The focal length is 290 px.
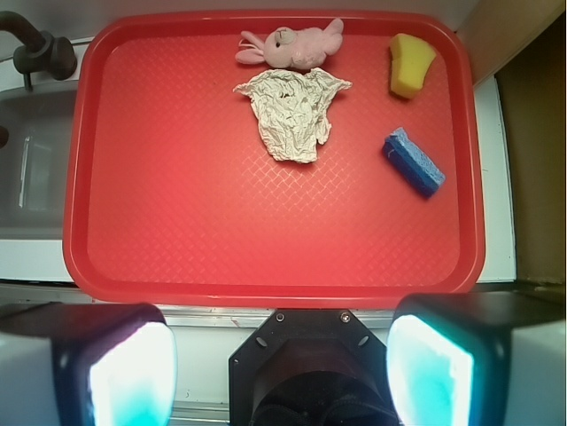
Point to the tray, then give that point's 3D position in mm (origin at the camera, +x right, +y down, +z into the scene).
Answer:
(178, 231), at (-92, 14, 295)

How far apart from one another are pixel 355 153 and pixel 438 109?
10.4 centimetres

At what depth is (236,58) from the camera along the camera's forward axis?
0.995ft

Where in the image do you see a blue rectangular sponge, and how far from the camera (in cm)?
[414,161], 27.5 cm

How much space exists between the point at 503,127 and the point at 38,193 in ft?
1.693

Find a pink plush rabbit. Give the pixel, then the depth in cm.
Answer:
(290, 43), 29.2 cm

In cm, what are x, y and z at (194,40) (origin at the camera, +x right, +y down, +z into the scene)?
(-8.3, -19.5, 31.4)

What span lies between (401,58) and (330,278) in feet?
0.771

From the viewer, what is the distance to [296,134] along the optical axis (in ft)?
0.943

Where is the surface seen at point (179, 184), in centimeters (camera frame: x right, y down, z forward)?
(-9.2, -3.4, 29.9)

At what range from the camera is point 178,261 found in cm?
29.2

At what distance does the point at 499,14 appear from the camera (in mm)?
246

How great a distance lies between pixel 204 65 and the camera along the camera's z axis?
1.018ft

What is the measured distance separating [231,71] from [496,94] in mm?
294

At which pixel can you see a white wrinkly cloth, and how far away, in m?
(292, 108), 0.291 m

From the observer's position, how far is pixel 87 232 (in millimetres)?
297

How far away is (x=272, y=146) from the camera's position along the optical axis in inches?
11.58

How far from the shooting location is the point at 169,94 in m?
0.308
